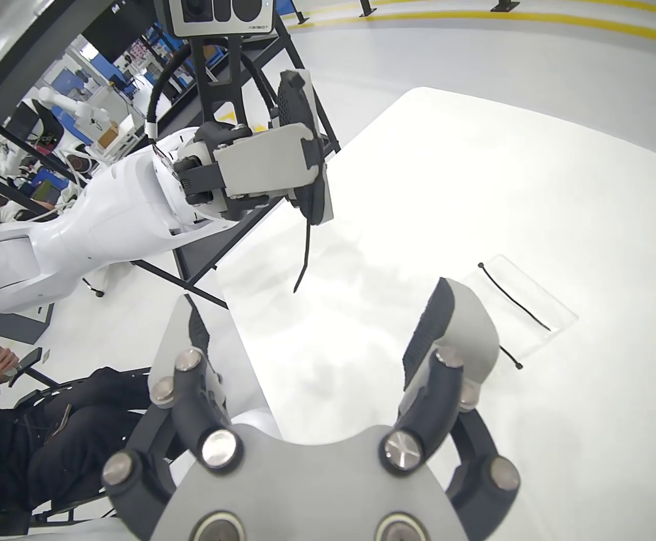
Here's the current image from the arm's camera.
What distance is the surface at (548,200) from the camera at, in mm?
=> 296 millimeters
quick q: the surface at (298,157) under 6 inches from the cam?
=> Yes
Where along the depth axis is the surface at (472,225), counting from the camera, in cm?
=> 32.7 centimeters
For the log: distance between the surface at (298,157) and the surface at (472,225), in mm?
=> 322 millimeters
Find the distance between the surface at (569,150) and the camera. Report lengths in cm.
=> 31.1 centimeters
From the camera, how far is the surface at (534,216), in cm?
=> 29.6 centimeters
